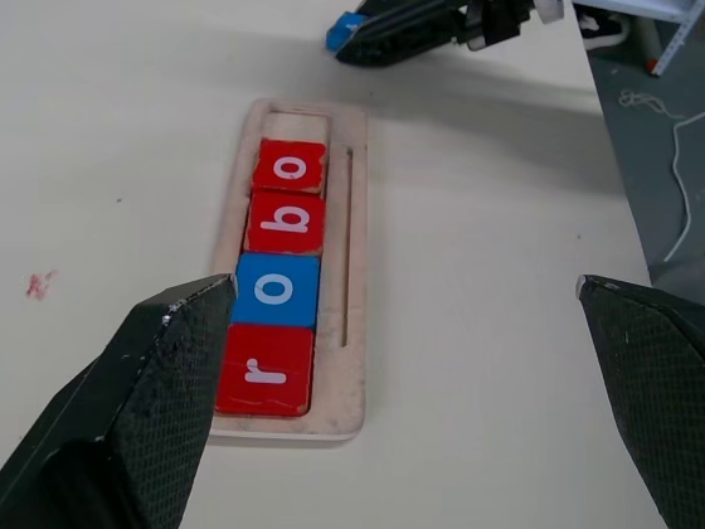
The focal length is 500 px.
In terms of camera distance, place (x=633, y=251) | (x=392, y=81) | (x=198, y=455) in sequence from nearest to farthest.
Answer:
(x=198, y=455) → (x=633, y=251) → (x=392, y=81)

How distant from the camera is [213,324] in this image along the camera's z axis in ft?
0.290

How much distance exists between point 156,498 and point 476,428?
125mm

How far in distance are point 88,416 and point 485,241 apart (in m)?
0.181

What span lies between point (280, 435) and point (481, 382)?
0.073 m

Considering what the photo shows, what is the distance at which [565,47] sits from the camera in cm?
30.9

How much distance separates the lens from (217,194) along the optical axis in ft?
0.679

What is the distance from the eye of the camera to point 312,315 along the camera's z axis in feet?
0.586

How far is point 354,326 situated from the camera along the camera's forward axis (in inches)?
7.16

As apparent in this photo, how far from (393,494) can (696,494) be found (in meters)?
0.103

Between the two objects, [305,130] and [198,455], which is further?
[305,130]

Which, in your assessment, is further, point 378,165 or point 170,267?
point 378,165

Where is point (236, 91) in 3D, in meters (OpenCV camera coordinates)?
(-0.057, -0.086, 0.245)

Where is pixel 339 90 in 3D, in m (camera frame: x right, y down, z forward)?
(-0.007, -0.091, 0.257)

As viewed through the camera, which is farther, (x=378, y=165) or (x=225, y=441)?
(x=378, y=165)

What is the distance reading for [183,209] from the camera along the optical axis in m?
0.200

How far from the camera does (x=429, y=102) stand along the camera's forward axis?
0.262 m

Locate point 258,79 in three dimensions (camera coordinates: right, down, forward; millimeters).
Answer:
(-48, -94, 251)

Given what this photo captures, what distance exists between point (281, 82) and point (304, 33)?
1.87 inches

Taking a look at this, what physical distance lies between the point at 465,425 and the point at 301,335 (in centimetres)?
6.4

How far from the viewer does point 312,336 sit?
0.175 meters

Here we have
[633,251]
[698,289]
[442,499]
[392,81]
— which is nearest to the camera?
[442,499]

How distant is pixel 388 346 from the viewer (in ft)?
0.597
